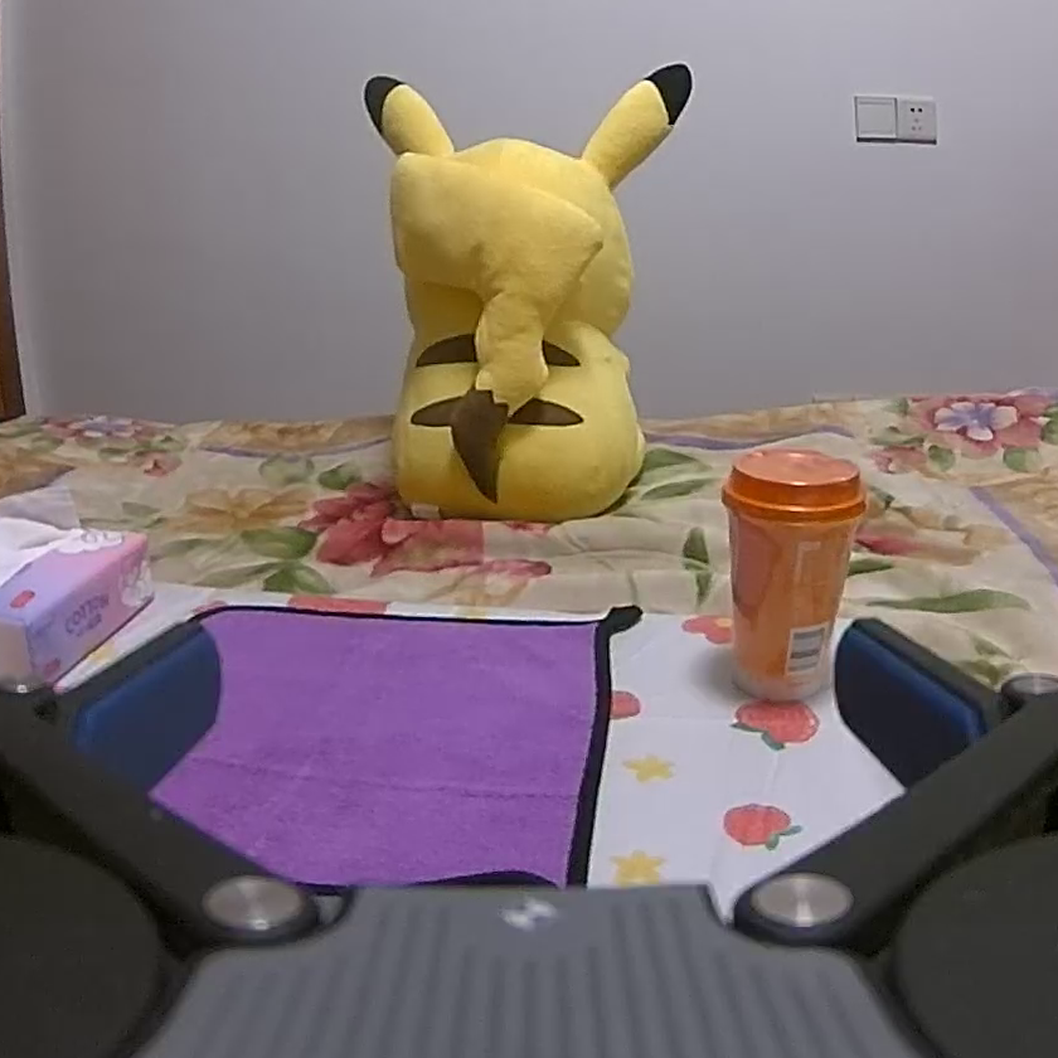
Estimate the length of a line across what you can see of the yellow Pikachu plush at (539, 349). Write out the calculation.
True size ≈ 35.3 cm
Edge pixels: (530, 143), (548, 520)
Size in the image = √((548 - 530)² + (520 - 143)²) = 377 px
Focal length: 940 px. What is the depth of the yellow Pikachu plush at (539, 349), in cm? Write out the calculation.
Depth = focal length · true size / size in the image = 940 · 35.3 / 377 = 88.0 cm
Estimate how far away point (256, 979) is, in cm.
4.7
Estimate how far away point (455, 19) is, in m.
1.729
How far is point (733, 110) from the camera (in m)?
1.717
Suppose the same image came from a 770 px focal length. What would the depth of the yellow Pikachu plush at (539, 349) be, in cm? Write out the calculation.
Depth = focal length · true size / size in the image = 770 · 35.3 / 377 = 72.1 cm
